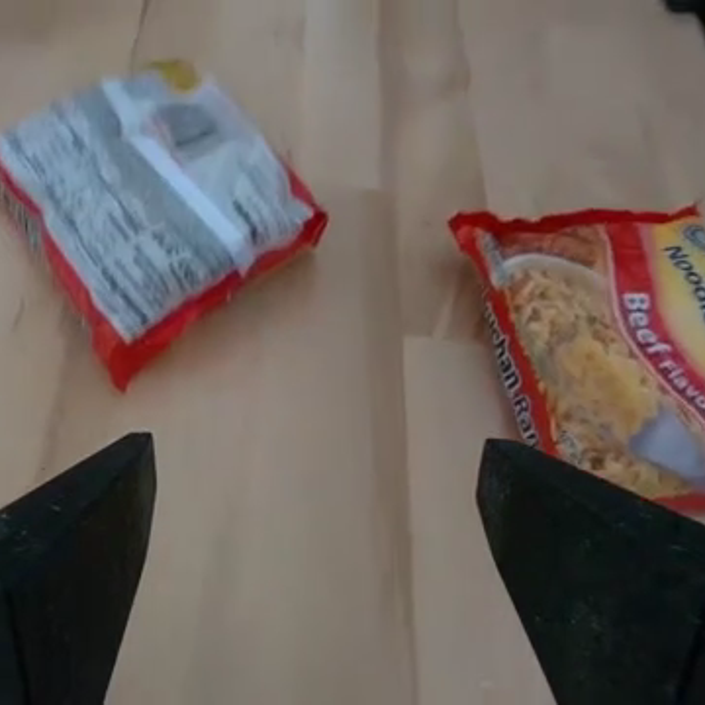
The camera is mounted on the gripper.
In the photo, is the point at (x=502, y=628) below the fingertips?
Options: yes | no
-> yes
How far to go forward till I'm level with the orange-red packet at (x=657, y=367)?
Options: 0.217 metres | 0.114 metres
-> 0.114 metres
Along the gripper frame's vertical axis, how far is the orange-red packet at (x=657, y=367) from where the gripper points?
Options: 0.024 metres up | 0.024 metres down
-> 0.024 metres down
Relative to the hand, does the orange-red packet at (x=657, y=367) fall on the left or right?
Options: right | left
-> right
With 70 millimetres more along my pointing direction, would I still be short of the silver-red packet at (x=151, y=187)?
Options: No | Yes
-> Yes
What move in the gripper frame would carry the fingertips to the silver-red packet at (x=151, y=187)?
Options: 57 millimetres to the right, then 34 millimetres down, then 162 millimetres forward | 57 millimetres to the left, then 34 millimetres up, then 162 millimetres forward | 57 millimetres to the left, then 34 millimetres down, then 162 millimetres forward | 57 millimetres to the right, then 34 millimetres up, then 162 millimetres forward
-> 57 millimetres to the left, then 34 millimetres up, then 162 millimetres forward
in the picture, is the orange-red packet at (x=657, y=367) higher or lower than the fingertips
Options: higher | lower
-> higher
